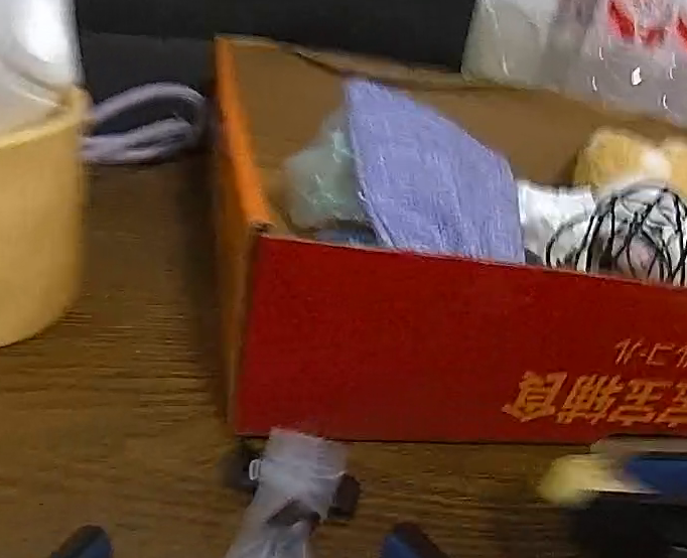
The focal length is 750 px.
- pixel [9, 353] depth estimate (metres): 0.239
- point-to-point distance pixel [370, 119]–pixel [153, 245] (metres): 0.108
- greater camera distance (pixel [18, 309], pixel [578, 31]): pixel [578, 31]
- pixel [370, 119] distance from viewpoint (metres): 0.318
